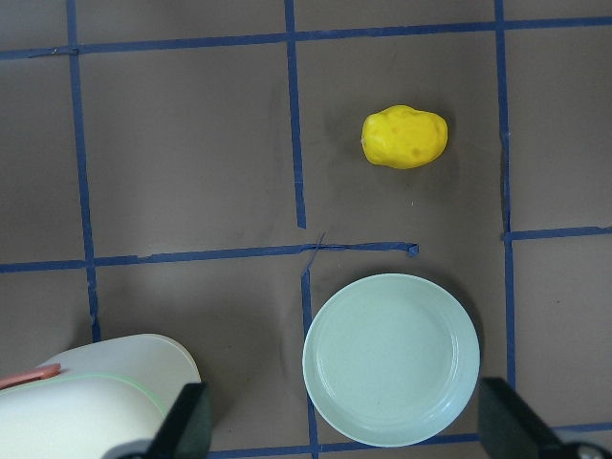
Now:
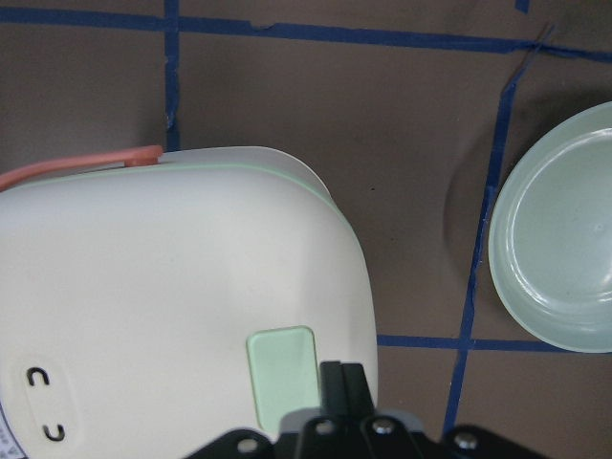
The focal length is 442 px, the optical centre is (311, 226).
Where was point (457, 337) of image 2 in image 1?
[308, 444]
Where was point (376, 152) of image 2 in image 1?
[227, 323]
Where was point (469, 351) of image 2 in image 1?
[319, 453]
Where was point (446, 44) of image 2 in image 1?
[259, 253]
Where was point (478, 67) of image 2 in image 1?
[282, 263]
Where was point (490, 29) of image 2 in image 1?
[285, 241]
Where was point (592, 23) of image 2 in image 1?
[348, 229]
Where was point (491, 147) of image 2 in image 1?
[302, 311]
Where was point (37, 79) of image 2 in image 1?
[10, 304]
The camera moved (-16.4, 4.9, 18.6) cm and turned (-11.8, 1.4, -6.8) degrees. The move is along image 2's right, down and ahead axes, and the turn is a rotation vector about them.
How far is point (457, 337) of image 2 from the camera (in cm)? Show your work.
Same point in image 1: (308, 444)
Lens distortion: small
With the camera's turn undone = (308, 444) rotated by (11.8, -1.4, 6.8) degrees = (279, 338)
Disparity in x = 279 − 457 = -178 px
Pixels from centre = 279 − 311 = -32 px
Depth = (focal length × move right − pixels from centre × move ahead) ÷ disparity = (442 × (-16.4) − (-32) × 18.6) ÷ (-178) = (-7248.8 − (-595.2)) ÷ (-178) = -6653.6 ÷ (-178) = 37.4 cm
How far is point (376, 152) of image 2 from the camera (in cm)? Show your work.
Same point in image 1: (227, 323)
Lens distortion: small
With the camera's turn undone = (227, 323) rotated by (11.8, -1.4, 6.8) degrees = (212, 220)
Disparity in x = 212 − 376 = -164 px
Pixels from centre = 212 − 311 = -99 px
Depth = (focal length × move right − pixels from centre × move ahead) ÷ disparity = (442 × (-16.4) − (-99) × 18.6) ÷ (-164) = (-7248.8 − (-1841.4)) ÷ (-164) = -5407.4 ÷ (-164) = 33.0 cm
